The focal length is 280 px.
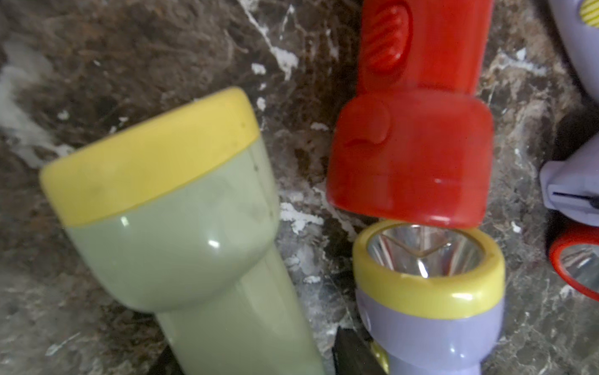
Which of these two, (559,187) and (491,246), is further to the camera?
(559,187)

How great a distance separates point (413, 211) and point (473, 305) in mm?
34

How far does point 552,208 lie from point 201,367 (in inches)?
8.49

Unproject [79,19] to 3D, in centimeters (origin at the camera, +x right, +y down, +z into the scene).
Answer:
(-5.8, -4.2, 6.7)

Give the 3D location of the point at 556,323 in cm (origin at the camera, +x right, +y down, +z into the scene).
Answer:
(17.1, 8.6, 21.7)

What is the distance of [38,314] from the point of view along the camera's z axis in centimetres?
7.1

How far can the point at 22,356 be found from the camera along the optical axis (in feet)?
0.231

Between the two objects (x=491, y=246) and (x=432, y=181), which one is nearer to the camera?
(x=432, y=181)

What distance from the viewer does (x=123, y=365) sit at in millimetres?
84

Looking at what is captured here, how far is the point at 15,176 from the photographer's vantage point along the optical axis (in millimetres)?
65

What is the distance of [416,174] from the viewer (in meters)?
0.078

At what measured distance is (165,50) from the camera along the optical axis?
78mm

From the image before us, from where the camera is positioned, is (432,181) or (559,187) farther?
(559,187)

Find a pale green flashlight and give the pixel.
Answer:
(195,247)

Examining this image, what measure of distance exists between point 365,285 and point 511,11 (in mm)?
143

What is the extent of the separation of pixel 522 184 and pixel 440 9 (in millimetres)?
132

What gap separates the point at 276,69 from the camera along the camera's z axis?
9.6 centimetres

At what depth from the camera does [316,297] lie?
0.385ft
